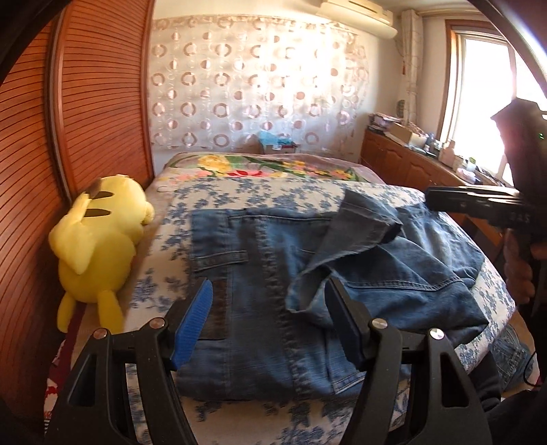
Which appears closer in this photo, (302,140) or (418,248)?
(418,248)

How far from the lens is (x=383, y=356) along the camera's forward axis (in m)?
0.050

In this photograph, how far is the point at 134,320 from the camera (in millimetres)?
163

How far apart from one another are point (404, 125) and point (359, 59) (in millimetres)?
811

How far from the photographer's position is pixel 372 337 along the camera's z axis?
62 millimetres

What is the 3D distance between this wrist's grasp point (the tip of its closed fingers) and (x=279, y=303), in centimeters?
5.1

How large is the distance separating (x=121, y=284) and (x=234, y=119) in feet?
5.787

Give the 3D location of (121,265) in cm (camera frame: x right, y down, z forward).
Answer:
(-34.4, 8.4, 40.7)

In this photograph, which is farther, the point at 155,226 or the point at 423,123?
the point at 423,123

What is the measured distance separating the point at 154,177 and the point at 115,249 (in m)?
0.867

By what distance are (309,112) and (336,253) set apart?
1.991 meters

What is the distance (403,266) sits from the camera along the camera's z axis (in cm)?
19.8

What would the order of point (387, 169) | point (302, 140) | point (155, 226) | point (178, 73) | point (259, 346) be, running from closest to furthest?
point (259, 346), point (155, 226), point (178, 73), point (387, 169), point (302, 140)

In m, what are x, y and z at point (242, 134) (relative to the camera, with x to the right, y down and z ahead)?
(-0.242, -0.894, 1.840)

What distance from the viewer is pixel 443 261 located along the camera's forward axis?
241 millimetres

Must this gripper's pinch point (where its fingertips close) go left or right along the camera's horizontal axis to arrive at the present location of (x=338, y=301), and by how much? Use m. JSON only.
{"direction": "right", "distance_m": 0.032}

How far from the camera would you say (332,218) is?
263mm

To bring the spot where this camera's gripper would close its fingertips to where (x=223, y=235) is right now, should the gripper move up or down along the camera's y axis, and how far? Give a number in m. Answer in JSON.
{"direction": "up", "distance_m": 0.028}

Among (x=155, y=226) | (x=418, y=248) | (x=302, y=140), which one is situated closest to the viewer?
(x=418, y=248)

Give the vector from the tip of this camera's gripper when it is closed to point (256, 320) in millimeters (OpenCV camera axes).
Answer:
(-9, 38, 29)

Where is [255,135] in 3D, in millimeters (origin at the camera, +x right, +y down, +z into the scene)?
(-115, -893, 1868)

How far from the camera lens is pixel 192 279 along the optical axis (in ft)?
0.707

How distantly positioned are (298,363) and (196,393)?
0.254ft

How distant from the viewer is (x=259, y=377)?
11.8 cm

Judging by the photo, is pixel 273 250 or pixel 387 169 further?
pixel 387 169

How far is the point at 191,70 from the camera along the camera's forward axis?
138.2 centimetres

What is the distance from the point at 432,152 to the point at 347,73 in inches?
42.94
